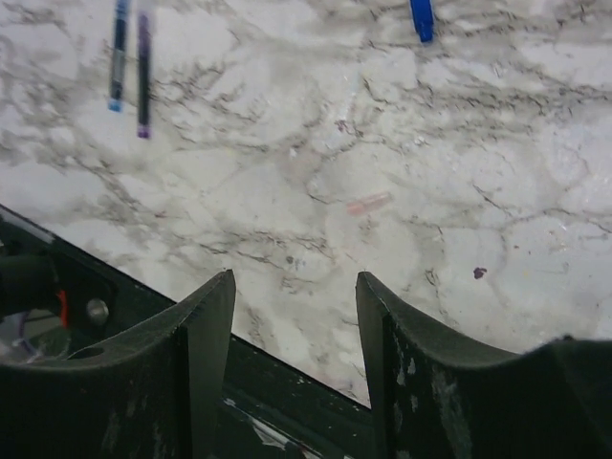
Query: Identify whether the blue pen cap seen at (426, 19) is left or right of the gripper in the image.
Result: Right.
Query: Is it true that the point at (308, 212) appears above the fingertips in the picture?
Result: Yes.
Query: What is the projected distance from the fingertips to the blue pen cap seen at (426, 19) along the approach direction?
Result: 197 millimeters.
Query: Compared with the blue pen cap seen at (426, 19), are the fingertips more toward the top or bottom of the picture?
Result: Bottom.
